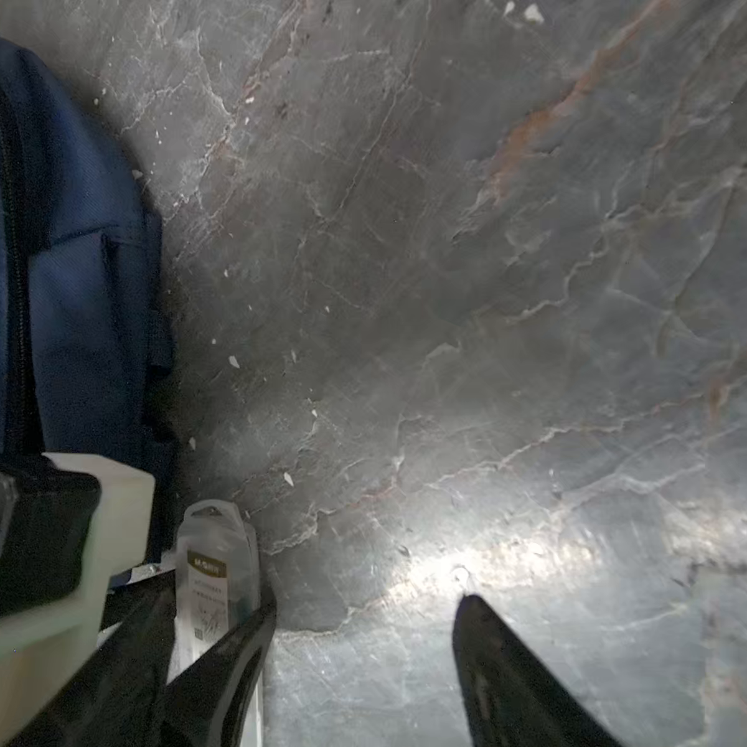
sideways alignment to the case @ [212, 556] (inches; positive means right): -1.9
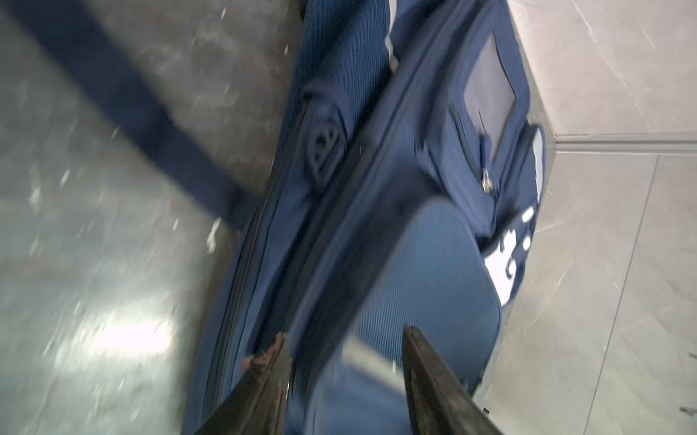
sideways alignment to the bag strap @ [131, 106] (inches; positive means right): -4.3
